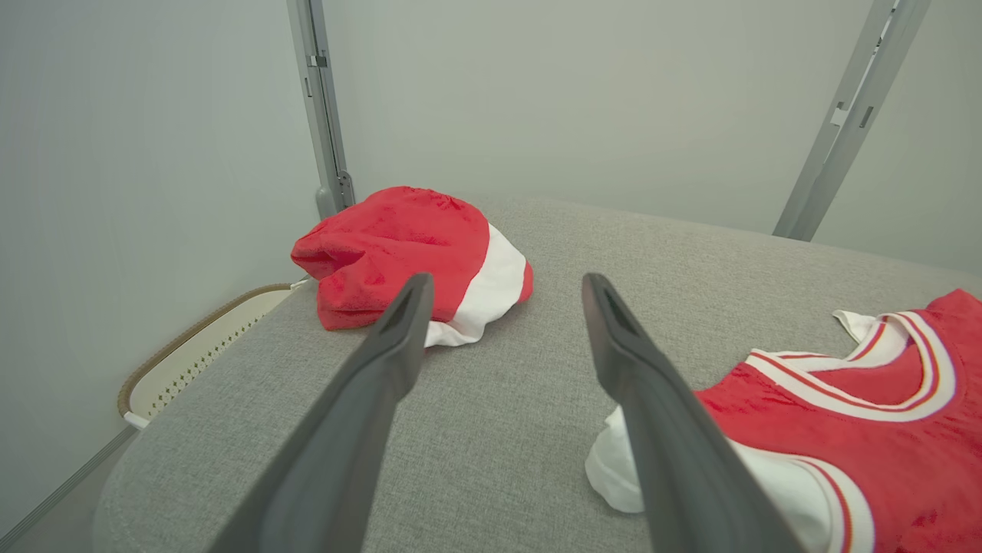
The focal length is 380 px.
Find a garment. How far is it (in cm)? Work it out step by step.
Position in the image: (414, 231)
Endpoints: (321, 322), (497, 229)
Apparent size = √((497 - 321)² + (322 - 229)²) = 199 px
Real size ≈ 18.2 cm
Distance from the camera = focal length × real size / apparent size = 380 × 18.2 / 199 = 34.8 cm
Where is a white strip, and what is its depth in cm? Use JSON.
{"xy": [492, 293], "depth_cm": 27.2}
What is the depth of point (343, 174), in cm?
92.4
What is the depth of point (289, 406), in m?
0.23
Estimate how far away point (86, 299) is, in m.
0.41
